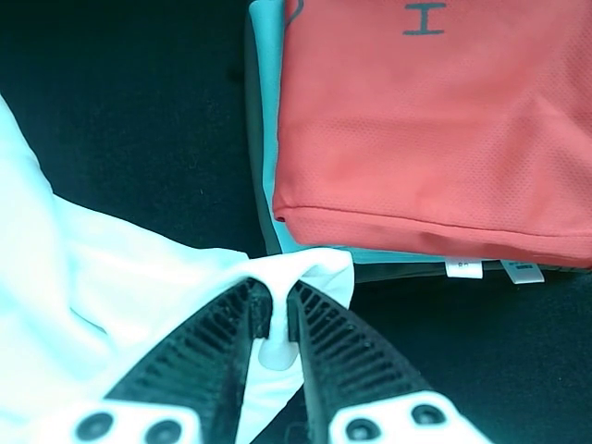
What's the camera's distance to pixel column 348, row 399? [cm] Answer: 8.2
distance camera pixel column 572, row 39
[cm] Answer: 17.2
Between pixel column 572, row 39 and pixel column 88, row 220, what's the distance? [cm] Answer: 23.9
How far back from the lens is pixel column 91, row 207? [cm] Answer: 22.6
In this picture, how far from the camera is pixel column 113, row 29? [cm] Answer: 23.6
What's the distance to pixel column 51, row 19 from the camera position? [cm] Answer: 23.8
